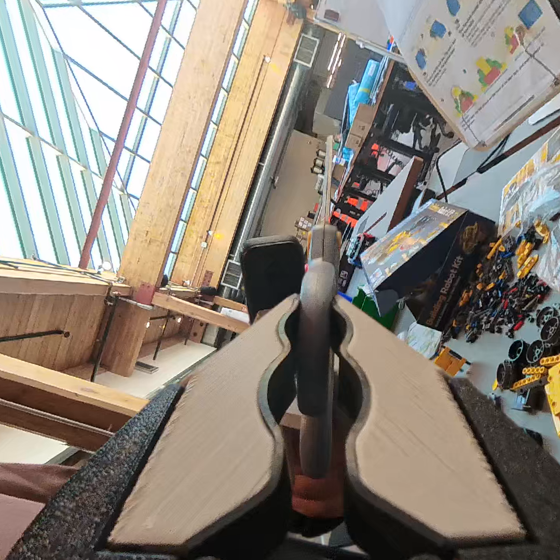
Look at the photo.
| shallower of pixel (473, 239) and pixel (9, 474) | Pixel (9, 474). |
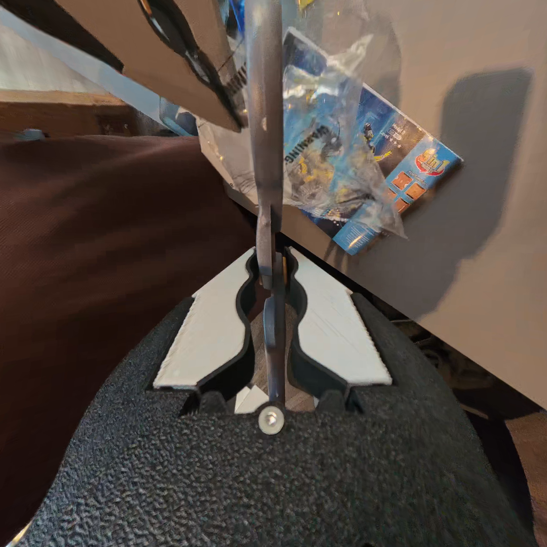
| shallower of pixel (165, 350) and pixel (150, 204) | Pixel (165, 350). |
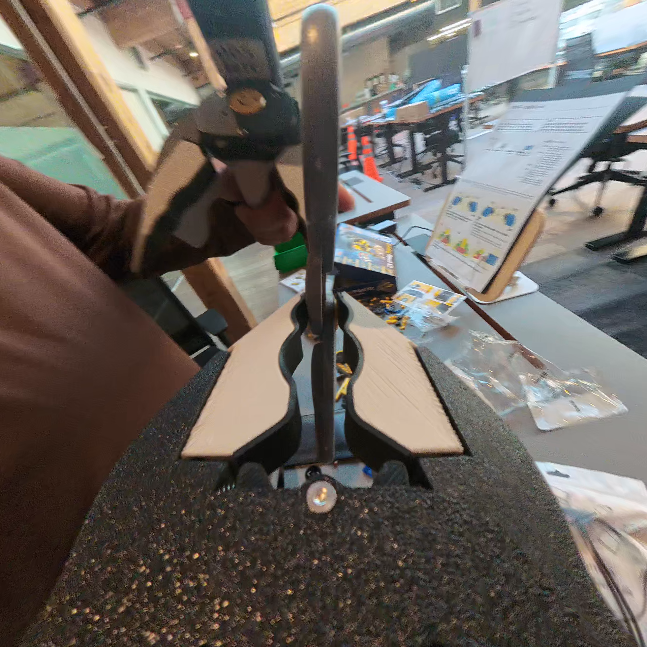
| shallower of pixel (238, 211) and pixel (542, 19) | Pixel (238, 211). |
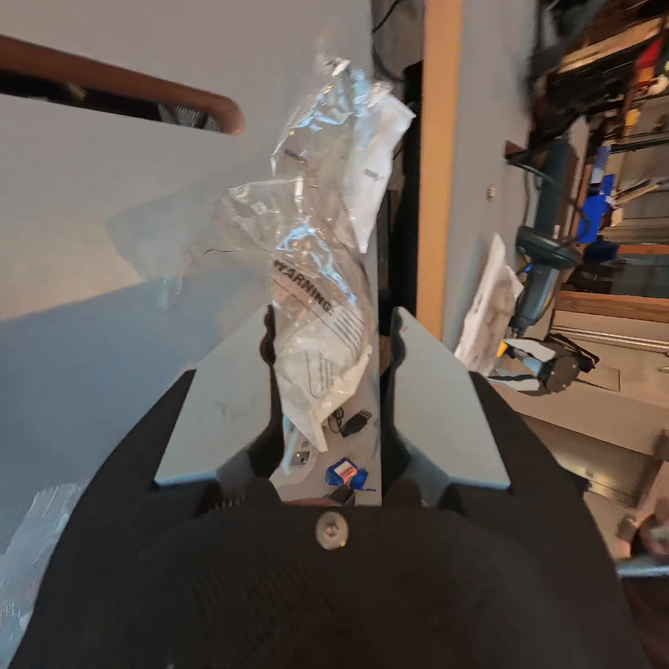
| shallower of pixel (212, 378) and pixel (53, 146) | Pixel (212, 378). |
